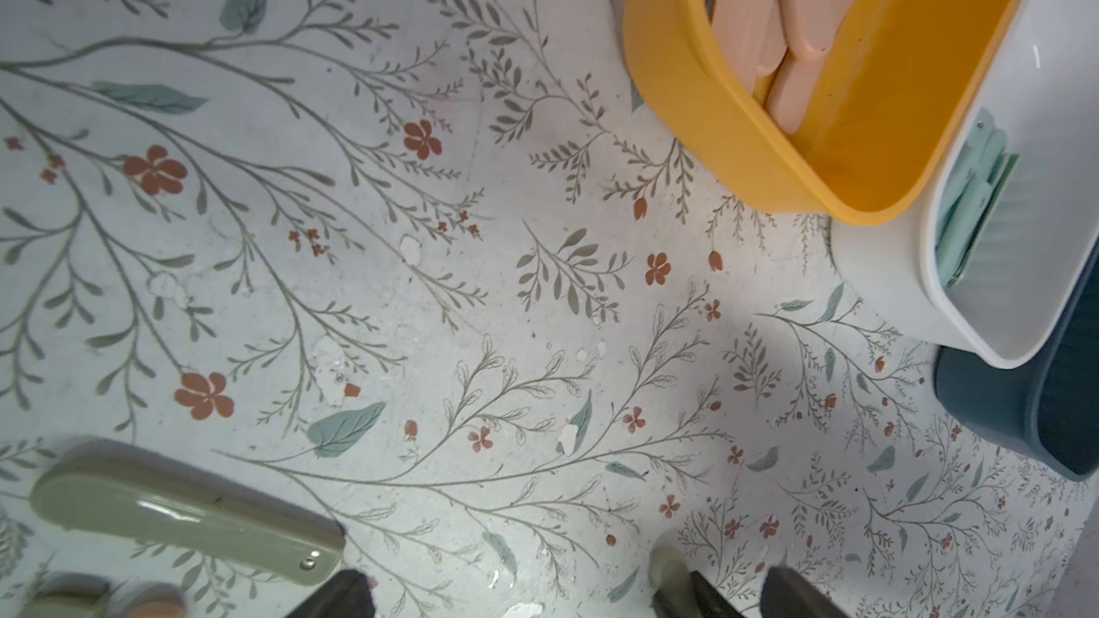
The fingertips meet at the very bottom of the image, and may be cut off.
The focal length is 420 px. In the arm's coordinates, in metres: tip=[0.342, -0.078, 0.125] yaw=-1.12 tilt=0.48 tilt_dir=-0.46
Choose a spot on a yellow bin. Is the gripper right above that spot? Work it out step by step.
Yellow bin: pixel (923, 30)
Where the gripper would land: (482, 420)
Offset right in the picture ≈ 0.236 m
Offset up in the picture ≈ 0.181 m
Picture right, in the arm's axes = (cos(yaw), sin(yaw)) = (cos(-1.12), sin(-1.12)) = (0.436, -0.900)
Picture up, in the arm's axes = (-sin(yaw), cos(yaw)) = (0.900, 0.436)
Move = offset right * picture right + offset up * picture up = 0.236 * (0.436, -0.900) + 0.181 * (0.900, 0.436) = (0.266, -0.133) m
New position = tip + move = (0.342, -0.078) + (0.266, -0.133) = (0.608, -0.211) m
Length of the move = sqrt(0.266^2 + (-0.133)^2) = 0.297 m
Lined up (within 0.02 m)? 0.297 >= 0.02, so no
